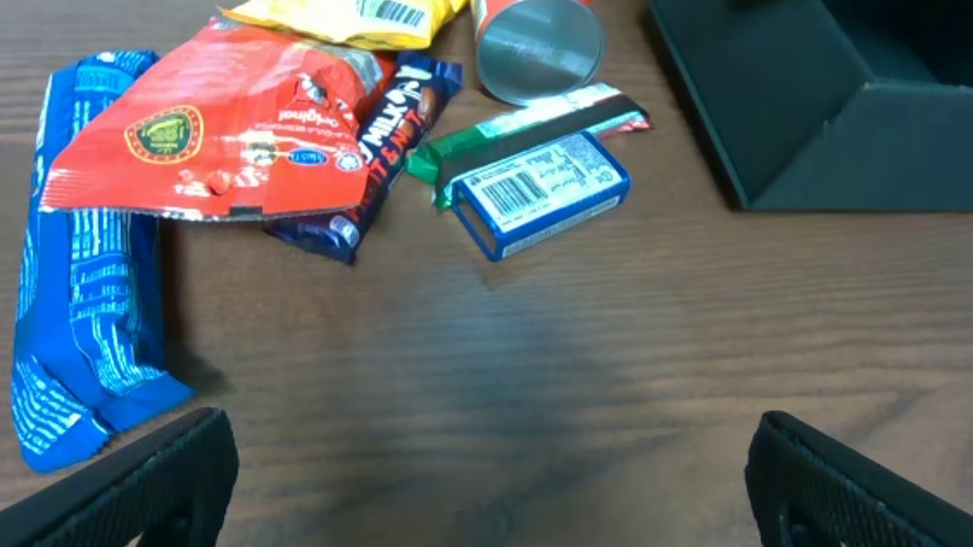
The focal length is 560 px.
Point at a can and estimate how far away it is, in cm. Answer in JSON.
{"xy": [539, 26], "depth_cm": 28.3}
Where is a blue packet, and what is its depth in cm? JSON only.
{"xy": [94, 385], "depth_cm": 17.7}
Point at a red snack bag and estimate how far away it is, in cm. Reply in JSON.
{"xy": [225, 140], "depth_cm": 21.5}
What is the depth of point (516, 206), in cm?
24.6
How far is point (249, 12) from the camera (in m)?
0.286
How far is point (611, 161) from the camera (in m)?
0.269
